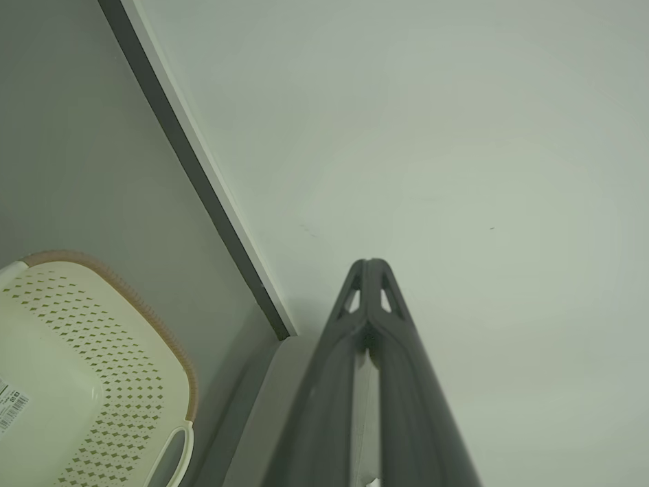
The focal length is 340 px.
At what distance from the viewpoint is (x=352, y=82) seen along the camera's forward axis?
54.0 centimetres

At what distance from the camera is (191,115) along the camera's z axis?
62.3 cm

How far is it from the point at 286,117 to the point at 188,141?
0.636 ft

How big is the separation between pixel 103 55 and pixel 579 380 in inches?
50.67

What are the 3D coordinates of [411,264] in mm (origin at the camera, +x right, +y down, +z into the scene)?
(191, 46, 712)

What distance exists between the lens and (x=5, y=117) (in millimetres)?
422

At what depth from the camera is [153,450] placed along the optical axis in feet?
1.453

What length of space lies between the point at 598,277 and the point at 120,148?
0.951 m

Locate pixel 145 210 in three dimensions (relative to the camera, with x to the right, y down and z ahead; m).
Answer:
(-0.310, -0.056, 0.606)

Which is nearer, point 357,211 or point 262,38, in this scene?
point 262,38

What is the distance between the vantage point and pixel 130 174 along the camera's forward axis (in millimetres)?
585

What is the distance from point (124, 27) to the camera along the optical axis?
1.827ft

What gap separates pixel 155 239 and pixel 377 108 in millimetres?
451

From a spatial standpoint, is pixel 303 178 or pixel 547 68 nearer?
pixel 547 68

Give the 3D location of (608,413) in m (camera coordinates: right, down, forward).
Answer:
(0.872, 0.527, 0.867)

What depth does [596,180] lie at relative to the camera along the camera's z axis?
1.743 ft

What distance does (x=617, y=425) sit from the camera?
35.01 inches

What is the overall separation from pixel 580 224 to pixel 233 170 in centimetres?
68.5

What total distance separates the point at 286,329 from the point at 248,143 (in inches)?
19.16

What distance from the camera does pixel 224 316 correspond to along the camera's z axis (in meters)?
0.765

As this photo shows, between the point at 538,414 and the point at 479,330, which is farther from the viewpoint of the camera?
the point at 538,414

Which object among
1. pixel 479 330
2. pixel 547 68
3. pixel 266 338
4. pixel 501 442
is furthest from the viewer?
pixel 501 442

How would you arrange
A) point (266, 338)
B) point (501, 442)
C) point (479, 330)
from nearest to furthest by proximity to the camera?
point (479, 330)
point (266, 338)
point (501, 442)
